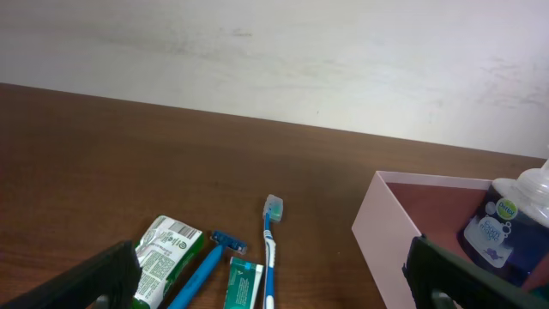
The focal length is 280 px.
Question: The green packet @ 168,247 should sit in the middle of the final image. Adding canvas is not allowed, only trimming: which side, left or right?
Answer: Right.

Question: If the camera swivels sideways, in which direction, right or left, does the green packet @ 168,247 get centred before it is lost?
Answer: Left.

